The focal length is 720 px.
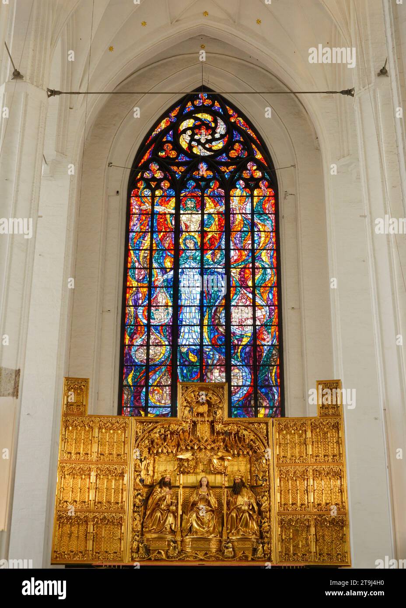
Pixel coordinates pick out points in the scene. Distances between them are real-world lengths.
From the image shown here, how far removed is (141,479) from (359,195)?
6.92m

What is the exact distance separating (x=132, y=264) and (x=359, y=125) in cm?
650

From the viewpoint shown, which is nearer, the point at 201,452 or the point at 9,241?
the point at 9,241

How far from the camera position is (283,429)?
11812mm

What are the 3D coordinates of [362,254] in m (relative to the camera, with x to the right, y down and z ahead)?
(3.07, -0.96, 13.97)

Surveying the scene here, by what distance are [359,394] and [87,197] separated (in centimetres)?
765

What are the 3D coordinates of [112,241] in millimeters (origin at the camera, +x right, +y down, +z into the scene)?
(-2036, -1405, 16328)

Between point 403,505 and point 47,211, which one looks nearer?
point 403,505

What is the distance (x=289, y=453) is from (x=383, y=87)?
19.7ft

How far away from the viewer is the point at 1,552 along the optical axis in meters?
8.98

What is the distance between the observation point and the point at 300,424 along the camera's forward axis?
38.5 ft

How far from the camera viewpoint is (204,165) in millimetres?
17469

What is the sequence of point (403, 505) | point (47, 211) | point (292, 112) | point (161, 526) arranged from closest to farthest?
point (403, 505) < point (161, 526) < point (47, 211) < point (292, 112)

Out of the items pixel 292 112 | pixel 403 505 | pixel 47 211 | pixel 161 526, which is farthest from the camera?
pixel 292 112

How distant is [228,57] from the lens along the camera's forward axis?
57.6 feet

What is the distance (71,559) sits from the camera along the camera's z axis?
11086mm

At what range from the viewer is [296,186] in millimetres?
16609

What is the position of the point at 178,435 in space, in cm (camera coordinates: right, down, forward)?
(-41, 219, 1211)

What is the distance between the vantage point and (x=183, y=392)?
40.2ft

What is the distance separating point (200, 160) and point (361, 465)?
8.51 m

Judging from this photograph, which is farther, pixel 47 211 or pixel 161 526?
pixel 47 211

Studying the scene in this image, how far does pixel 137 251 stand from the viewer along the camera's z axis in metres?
16.6

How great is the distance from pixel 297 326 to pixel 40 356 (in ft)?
18.0
